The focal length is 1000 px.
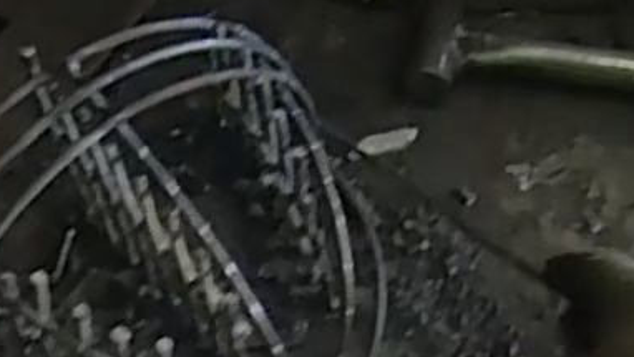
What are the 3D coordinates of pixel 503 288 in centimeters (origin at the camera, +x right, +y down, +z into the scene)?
(9.6, 5.6, 52.5)

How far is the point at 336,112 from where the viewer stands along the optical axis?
23.45 inches

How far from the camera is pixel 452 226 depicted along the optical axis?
545 mm

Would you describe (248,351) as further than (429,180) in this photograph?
No

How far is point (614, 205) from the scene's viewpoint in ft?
1.811

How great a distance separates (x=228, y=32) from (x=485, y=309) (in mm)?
192

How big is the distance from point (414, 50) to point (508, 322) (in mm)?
171

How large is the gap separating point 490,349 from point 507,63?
0.172 metres

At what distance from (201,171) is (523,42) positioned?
0.207 metres

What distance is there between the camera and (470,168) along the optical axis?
57.2 centimetres

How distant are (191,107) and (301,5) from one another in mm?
111

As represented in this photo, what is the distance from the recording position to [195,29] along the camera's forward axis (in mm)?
482

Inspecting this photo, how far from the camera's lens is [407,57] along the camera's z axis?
23.15 inches

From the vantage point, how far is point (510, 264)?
534 millimetres

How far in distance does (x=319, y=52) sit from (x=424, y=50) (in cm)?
7.3

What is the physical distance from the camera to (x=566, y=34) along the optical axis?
62.3cm

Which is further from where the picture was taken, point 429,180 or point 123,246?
point 429,180

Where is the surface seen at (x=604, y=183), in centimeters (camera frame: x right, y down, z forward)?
(15.9, 0.2, 56.6)

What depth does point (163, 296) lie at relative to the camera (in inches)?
20.02

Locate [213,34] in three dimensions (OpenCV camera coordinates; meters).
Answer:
(-0.051, -0.071, 0.485)

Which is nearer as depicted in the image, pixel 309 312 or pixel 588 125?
pixel 309 312
